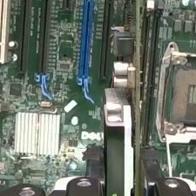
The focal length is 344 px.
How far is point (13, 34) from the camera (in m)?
0.343
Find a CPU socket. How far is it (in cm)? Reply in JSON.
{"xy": [193, 93], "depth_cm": 35.2}
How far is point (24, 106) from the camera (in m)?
0.348
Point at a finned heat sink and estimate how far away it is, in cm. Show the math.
Location: (38, 132)
Edges: (14, 132), (59, 134)
Apparent size = √((59 - 14)² + (134 - 132)²) = 45 px
Actual size ≈ 4.5 cm
Depth = focal length · actual size / apparent size = 344 · 4.5 / 45 = 34.4 cm
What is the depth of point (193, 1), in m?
0.345
